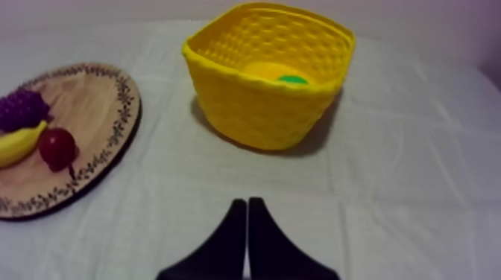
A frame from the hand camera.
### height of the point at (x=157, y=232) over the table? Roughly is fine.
0 cm

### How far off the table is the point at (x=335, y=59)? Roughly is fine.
5 cm

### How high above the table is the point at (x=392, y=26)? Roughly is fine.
4 cm

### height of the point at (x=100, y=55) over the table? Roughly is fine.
0 cm

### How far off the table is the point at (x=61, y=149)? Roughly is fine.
3 cm

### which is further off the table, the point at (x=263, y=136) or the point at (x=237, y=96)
the point at (x=237, y=96)

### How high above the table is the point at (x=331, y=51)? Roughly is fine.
6 cm

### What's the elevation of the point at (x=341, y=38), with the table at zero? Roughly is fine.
9 cm

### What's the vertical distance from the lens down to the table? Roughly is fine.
26 cm

